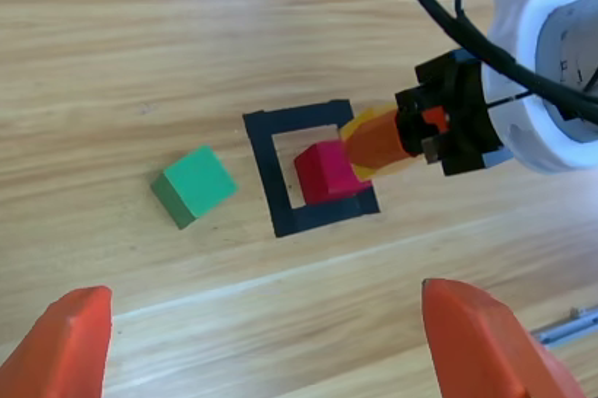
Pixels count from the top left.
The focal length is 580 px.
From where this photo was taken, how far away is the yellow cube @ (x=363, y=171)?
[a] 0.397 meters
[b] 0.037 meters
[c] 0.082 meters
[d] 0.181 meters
a
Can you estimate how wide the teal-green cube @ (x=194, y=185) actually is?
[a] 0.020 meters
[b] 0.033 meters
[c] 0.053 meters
c
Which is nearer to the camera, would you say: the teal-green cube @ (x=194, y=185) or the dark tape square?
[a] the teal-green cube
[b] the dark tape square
a
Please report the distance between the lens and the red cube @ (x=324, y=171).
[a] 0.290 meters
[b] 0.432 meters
b
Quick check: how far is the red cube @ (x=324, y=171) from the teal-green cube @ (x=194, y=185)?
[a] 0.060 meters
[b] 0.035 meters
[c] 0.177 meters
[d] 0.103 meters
d
